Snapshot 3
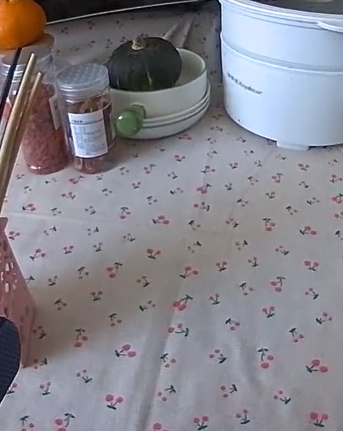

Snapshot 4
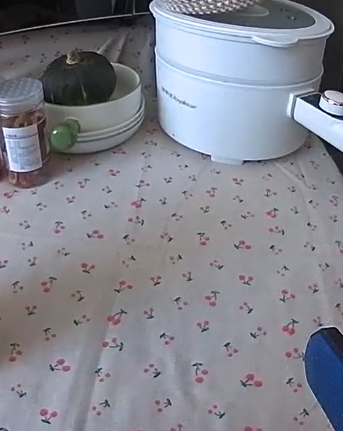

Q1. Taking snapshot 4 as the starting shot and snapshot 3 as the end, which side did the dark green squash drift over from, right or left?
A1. left

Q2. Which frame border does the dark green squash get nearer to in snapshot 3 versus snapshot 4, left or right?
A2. right

